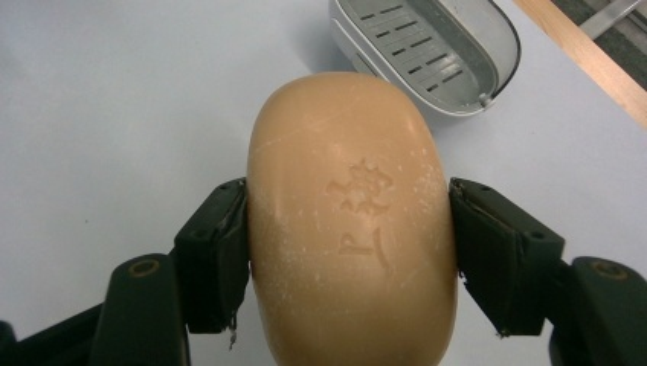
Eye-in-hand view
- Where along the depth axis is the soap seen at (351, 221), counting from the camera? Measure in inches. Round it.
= 3
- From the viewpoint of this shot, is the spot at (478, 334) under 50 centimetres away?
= Yes.
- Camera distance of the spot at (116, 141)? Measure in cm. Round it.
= 22
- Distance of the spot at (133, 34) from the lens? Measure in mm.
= 239
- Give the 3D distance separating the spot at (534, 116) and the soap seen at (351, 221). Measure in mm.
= 252
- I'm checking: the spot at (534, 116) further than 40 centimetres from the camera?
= No.
